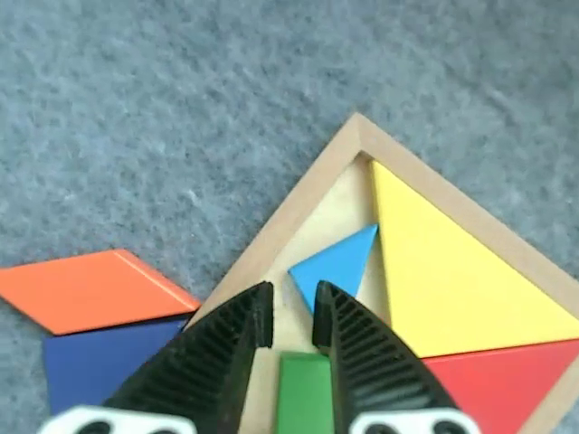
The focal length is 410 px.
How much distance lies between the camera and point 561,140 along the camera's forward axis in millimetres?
148

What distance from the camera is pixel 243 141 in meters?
0.147

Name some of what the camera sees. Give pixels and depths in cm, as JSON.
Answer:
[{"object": "green square", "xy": [303, 390], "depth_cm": 13.7}, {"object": "light blue triangle", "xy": [339, 262], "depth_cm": 13.9}]

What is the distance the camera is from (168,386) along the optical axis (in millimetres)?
82

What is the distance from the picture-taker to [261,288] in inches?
4.73

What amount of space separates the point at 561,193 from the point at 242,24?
130 mm

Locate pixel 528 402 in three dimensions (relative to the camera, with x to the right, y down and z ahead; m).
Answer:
(0.077, 0.063, 0.138)

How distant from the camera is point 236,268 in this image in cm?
13.9

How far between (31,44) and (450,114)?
0.500 ft

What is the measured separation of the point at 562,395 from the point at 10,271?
192 mm

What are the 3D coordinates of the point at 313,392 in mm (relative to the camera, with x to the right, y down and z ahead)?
(5, 59, 137)

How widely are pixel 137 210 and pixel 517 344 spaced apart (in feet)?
0.457

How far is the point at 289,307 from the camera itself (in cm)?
14.4

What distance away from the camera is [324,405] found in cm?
13.7

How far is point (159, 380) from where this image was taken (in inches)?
3.29

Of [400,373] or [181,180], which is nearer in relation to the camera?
[400,373]

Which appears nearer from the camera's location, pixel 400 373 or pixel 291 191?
pixel 400 373
